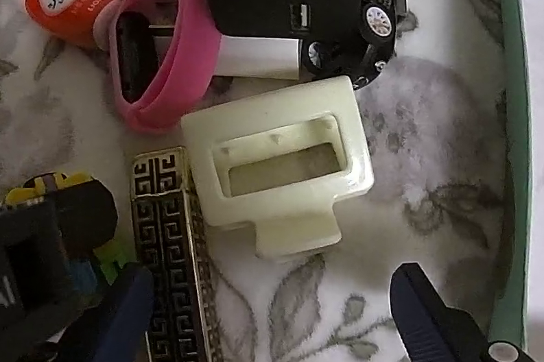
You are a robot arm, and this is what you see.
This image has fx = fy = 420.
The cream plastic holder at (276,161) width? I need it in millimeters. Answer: roughly 49 millimeters
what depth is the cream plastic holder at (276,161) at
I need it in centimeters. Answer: Roughly 14.2 centimeters.
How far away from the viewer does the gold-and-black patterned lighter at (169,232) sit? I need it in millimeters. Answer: About 125 millimeters.
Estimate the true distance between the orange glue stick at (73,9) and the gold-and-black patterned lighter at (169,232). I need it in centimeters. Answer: The distance is about 9.7 centimeters.
